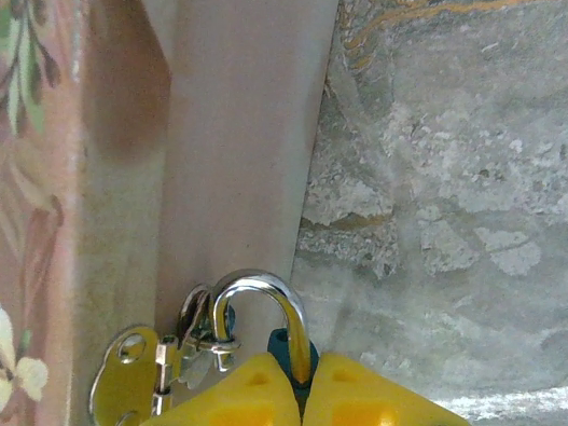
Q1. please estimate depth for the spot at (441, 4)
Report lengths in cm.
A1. Approximately 11.0 cm

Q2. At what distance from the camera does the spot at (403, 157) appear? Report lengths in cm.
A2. Approximately 12.0 cm

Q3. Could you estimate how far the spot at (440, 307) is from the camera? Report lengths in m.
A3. Approximately 0.121 m

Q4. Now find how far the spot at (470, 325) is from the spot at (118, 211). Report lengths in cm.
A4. Approximately 10.1 cm

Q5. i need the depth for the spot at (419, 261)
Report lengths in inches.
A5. Approximately 4.8 in

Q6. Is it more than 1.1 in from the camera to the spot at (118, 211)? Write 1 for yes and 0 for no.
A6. 1

